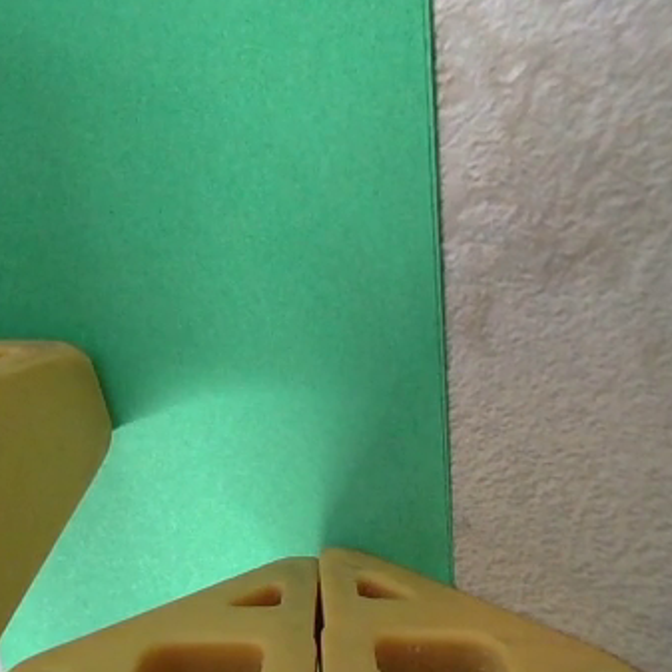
Relative to my gripper, is the green paper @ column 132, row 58 on the left or the right?
Answer: left
Self-check: in my camera frame, up or down to aim at the green paper?
Answer: up
Work out how far the green paper is from the camera's viewpoint. (Unit: millimetres)
Answer: 84 millimetres
